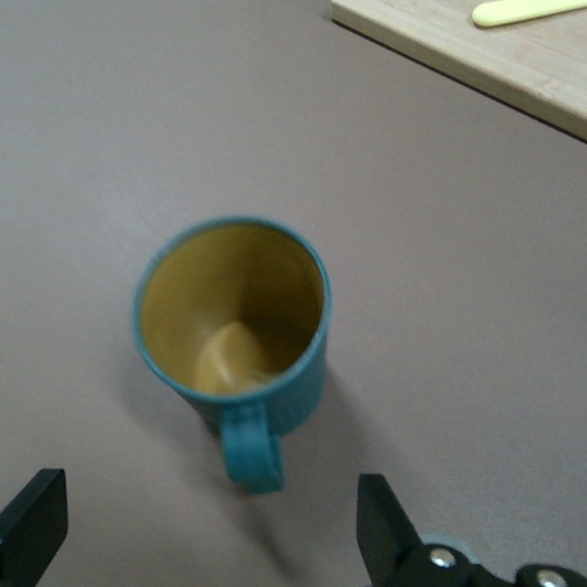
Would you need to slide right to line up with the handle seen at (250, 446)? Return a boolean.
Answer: true
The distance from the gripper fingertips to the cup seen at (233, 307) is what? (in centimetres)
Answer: It's 13.4 cm.
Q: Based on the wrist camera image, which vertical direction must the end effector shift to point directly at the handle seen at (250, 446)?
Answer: Move the hand up.
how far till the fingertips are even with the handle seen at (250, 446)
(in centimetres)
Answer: 1.7 cm ahead.
